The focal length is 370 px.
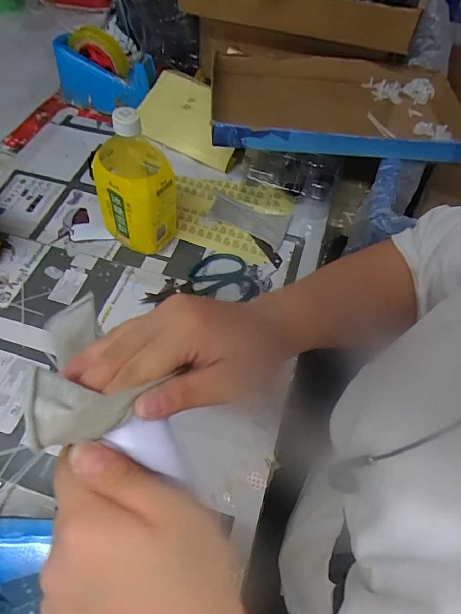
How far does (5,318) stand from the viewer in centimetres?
51.7

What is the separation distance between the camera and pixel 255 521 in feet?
1.27

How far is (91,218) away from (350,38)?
0.49 meters

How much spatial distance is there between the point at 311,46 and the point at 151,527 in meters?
0.70

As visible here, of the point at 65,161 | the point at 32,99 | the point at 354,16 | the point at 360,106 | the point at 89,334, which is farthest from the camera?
the point at 32,99

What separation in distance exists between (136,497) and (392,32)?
659mm

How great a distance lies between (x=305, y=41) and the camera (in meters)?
0.60

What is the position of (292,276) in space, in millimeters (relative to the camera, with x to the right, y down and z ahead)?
(92, -45, 557)

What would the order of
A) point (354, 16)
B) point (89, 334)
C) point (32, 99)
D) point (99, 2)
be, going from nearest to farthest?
point (89, 334)
point (354, 16)
point (32, 99)
point (99, 2)

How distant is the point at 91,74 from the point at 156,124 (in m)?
0.18

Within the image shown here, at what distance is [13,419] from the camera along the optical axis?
0.45 metres

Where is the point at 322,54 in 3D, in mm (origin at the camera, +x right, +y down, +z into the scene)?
(147, -406, 599)

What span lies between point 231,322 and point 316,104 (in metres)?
0.57

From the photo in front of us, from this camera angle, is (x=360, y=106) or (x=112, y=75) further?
(x=112, y=75)

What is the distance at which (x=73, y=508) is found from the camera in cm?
15.4

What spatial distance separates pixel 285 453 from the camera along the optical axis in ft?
1.38

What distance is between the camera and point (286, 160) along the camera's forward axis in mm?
566

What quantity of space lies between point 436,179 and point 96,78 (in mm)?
708

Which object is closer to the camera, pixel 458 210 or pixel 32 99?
pixel 458 210

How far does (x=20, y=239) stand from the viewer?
590 millimetres

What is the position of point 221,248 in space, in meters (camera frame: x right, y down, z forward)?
(-0.014, -0.091, 0.583)

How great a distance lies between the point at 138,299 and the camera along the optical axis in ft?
1.75

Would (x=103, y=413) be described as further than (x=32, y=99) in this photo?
No
